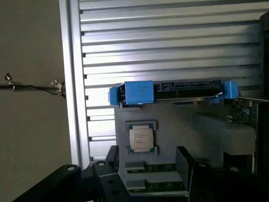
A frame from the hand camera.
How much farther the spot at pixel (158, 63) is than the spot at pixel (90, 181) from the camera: 208 millimeters.
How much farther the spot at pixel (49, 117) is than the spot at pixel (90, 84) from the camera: 809 millimeters.
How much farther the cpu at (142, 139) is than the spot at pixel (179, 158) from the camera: 154 millimeters.
